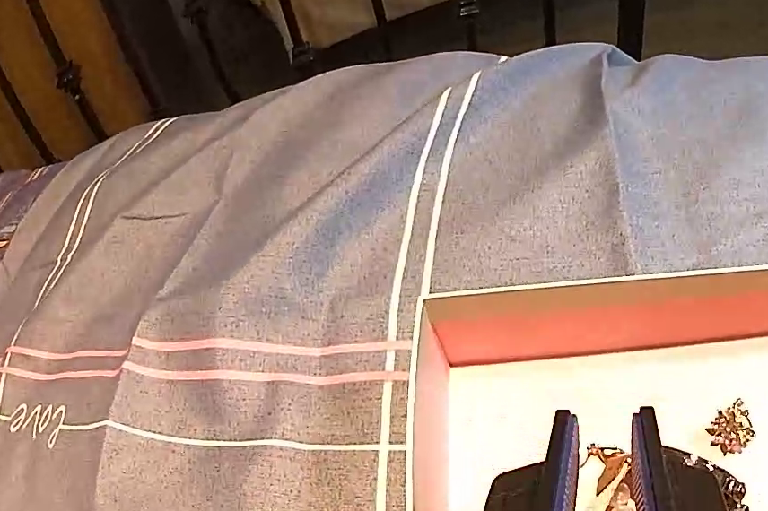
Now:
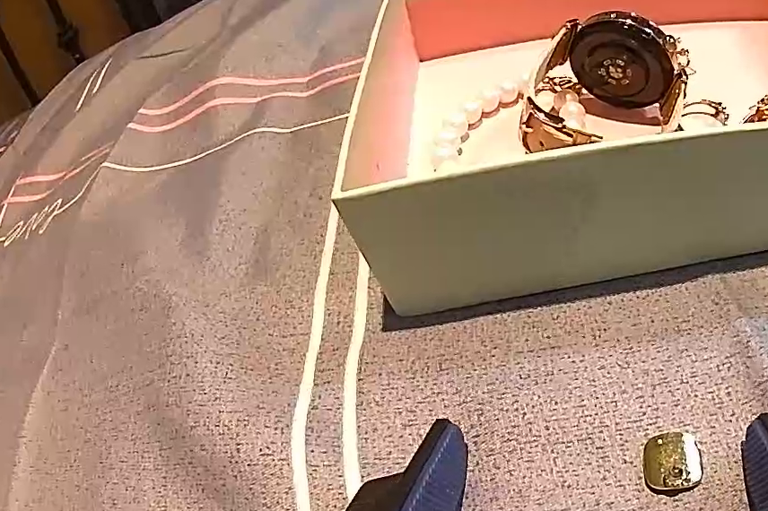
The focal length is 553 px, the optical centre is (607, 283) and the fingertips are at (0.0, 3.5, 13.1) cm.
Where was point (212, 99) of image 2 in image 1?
[214, 366]
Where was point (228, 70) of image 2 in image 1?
[228, 325]
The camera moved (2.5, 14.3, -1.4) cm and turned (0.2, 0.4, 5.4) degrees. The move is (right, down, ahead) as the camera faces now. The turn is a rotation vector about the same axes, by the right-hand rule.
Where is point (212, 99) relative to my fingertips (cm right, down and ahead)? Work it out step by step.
Same point in image 1: (214, 366)
Lens distortion: too large to triangulate
Depth ~ 21.3 cm
Right of the camera ~ -19.8 cm
Down from the camera ~ -9.3 cm
Offset = (right, down, depth) - fingertips = (-19.8, -9.3, 21.3) - (0.0, 3.5, 13.1) = (-19.8, -12.8, 8.2) cm
Between the fingers? no
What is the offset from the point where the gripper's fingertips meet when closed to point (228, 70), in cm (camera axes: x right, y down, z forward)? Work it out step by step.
Same point in image 1: (228, 325)
Lens distortion: too large to triangulate
Depth ~ 22.0 cm
Right of the camera ~ -19.6 cm
Down from the camera ~ -11.0 cm
Offset = (right, down, depth) - fingertips = (-19.6, -11.0, 22.0) - (0.0, 3.5, 13.1) = (-19.6, -14.5, 8.9) cm
Between the fingers? no
